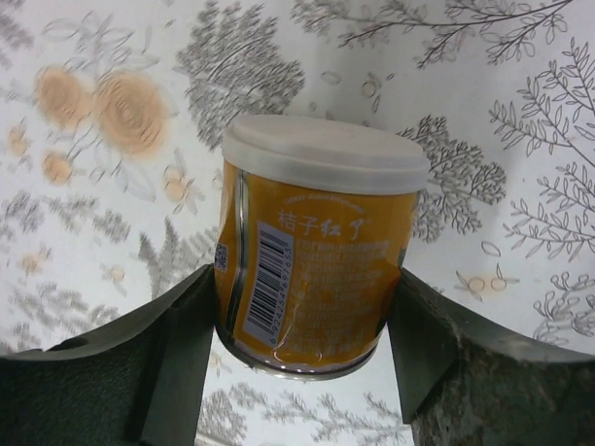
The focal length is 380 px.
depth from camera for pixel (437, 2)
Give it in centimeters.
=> 14.1
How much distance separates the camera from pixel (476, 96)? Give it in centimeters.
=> 14.6
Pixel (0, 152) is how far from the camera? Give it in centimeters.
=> 21.6
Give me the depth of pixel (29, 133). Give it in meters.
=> 0.207
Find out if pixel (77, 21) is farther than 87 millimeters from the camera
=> yes
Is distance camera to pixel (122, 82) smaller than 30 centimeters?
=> yes
